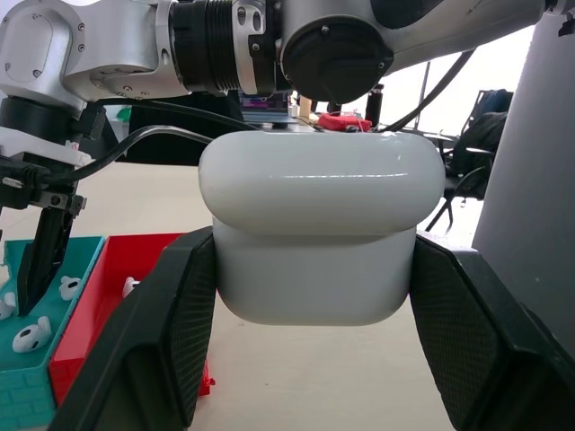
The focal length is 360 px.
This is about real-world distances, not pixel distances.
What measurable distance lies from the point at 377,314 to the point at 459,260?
1.01 inches

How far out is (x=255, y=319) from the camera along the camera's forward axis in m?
0.092

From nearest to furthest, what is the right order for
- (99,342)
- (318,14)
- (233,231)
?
1. (99,342)
2. (233,231)
3. (318,14)

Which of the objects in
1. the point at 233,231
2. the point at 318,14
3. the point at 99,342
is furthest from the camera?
the point at 318,14

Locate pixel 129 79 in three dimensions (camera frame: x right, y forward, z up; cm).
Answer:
(-9.9, 22.3, 8.8)

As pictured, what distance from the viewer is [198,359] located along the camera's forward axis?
7.6 cm

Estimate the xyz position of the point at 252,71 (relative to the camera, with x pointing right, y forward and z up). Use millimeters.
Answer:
(-23, 232, 97)

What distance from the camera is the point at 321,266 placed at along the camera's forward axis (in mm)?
85

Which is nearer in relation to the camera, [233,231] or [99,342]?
[99,342]

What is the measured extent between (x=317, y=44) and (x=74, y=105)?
0.529 ft

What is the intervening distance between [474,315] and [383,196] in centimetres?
2.8

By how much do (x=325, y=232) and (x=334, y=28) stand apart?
167mm

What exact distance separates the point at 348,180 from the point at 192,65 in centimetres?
18.9

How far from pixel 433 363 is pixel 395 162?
46mm

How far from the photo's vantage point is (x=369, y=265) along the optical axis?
8.5 cm

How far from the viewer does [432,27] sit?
0.709ft

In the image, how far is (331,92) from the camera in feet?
0.771

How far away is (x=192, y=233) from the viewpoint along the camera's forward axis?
0.093m

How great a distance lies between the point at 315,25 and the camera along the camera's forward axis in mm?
200

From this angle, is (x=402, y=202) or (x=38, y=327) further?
(x=38, y=327)

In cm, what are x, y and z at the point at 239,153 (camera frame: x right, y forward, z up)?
(-1.0, 7.6, 1.4)

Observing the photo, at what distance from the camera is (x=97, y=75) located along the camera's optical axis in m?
0.217

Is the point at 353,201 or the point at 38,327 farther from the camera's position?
the point at 38,327
